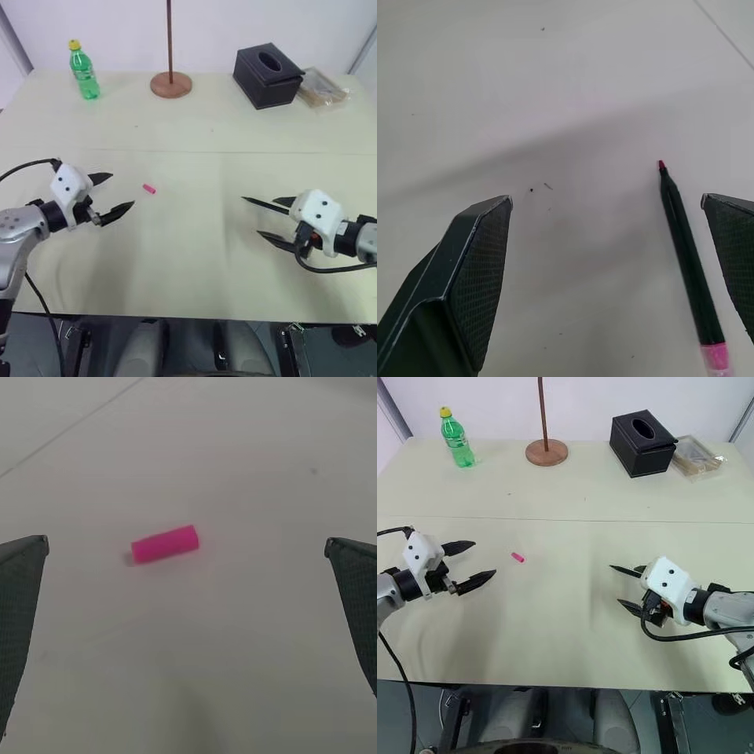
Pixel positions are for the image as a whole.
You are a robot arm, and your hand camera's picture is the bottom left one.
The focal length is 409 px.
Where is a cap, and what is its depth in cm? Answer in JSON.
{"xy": [166, 543], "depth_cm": 18.9}
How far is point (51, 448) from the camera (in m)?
0.264
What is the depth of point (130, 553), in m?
0.196
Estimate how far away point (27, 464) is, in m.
0.258
